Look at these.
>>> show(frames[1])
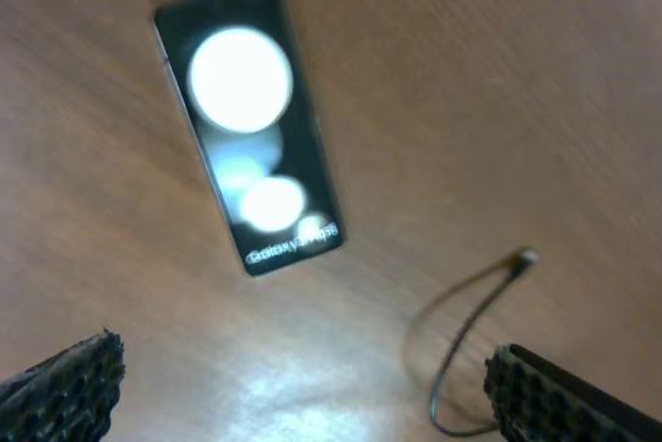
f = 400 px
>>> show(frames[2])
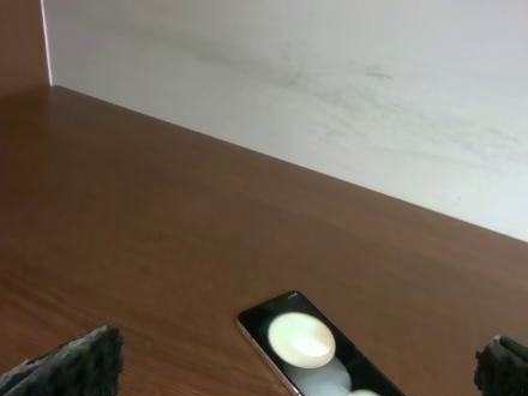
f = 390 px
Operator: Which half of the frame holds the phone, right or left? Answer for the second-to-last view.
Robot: Left
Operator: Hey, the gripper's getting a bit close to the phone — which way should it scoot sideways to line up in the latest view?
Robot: Right
